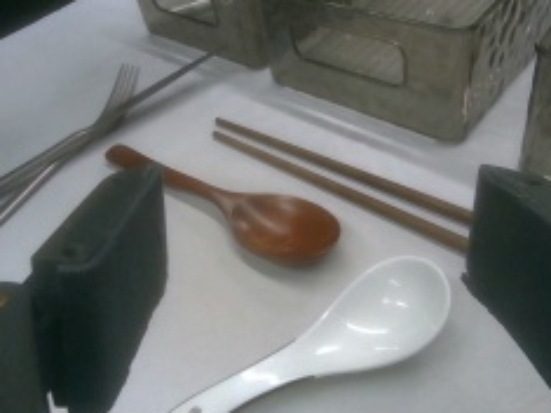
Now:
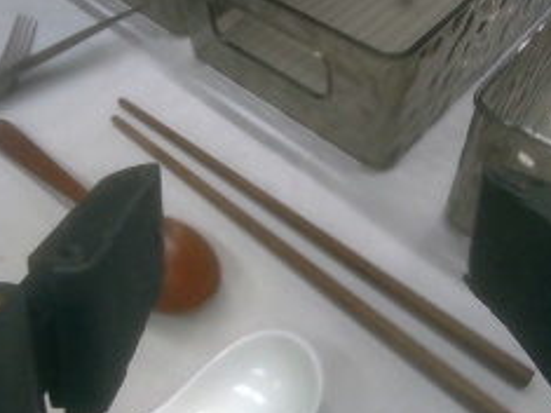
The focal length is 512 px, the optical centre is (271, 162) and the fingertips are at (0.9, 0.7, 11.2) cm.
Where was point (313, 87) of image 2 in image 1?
[389, 80]
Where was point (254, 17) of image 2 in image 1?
[335, 30]
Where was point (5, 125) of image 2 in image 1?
[122, 148]
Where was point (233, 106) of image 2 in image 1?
[315, 114]
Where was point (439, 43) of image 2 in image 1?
[493, 24]
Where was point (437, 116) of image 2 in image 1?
[495, 97]
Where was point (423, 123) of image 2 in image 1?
[485, 102]
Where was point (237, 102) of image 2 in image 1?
[318, 110]
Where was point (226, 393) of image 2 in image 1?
[367, 308]
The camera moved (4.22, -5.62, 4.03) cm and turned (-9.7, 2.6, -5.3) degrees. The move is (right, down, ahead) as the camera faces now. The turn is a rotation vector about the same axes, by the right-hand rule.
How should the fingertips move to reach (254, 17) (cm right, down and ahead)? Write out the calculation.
Same point in image 1: (335, 30)
Lens distortion: small
Without the rotation = (335, 30) rotated by (9.7, -2.6, 5.3) degrees = (331, -61)
Parallax in y = -61 - 17 = -78 px
Pixels from centre = -61 - 162 = -223 px
Depth = (focal length * move down - pixels from centre * move ahead) / parallax = (512 * (-5.62) - (-223) * 4.03) / (-78) = (-2877.44 - (-898.69)) / (-78) = -1978.75 / (-78) = 25.4 cm
Right of the camera = (x - centre x) * depth / focal length = (254 - 271) * 25.4 / 512 = -0.8 cm
Down from the camera = (y - centre y) * depth / focal length = (17 - 162) * 25.4 / 512 = -7.2 cm
From the fingertips = (right, down, depth) - fingertips = (-0.8, -7.2, 25.4) - (0.9, 0.7, 11.2) = (-1.7, -7.9, 14.2) cm
Between the fingers? no
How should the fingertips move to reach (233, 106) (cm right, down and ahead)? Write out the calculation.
Same point in image 1: (315, 114)
Lens distortion: small
Without the rotation = (315, 114) rotated by (9.7, -2.6, 5.3) degrees = (301, 28)
Parallax in y = 28 - 106 = -78 px
Pixels from centre = 28 - 162 = -134 px
Depth = (focal length * move down - pixels from centre * move ahead) / parallax = (512 * (-5.62) - (-134) * 4.03) / (-78) = (-2877.44 - (-540.02)) / (-78) = -2337.42 / (-78) = 30.0 cm
Right of the camera = (x - centre x) * depth / focal length = (233 - 271) * 30.0 / 512 = -2.2 cm
Down from the camera = (y - centre y) * depth / focal length = (106 - 162) * 30.0 / 512 = -3.3 cm
From the fingertips = (right, down, depth) - fingertips = (-2.2, -3.3, 30.0) - (0.9, 0.7, 11.2) = (-3.1, -4.0, 18.8) cm
Between the fingers? no
